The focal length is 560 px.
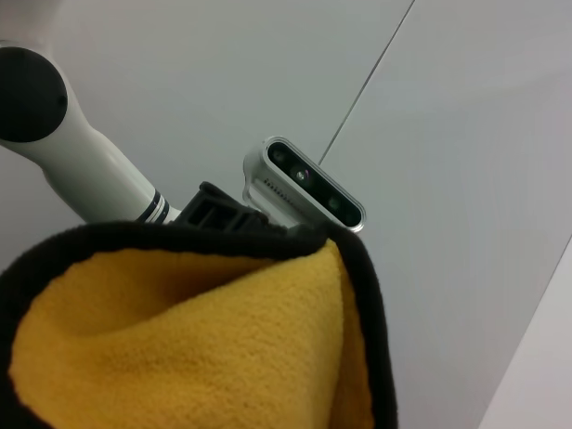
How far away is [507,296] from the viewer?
0.857 meters

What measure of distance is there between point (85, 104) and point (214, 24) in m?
0.183

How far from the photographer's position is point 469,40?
80.2 cm

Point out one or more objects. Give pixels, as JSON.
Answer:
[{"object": "towel", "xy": [195, 353]}]

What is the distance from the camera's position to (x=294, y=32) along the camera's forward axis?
72.8 centimetres

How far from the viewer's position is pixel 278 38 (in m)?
0.722

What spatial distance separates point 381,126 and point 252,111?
0.182 metres

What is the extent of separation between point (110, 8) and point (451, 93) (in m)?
0.464

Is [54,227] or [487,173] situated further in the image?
[487,173]

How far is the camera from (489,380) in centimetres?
85.6

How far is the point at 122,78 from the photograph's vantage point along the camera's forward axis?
0.671 m

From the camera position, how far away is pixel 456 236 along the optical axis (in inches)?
32.36

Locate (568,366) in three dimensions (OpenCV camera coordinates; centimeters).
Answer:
(38.8, 20.8, 77.3)

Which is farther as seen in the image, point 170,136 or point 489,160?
point 489,160

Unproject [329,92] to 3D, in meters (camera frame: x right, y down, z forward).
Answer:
(0.057, -0.162, 0.745)

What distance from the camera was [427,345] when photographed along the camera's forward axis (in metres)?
0.819

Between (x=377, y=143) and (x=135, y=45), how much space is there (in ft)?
1.100
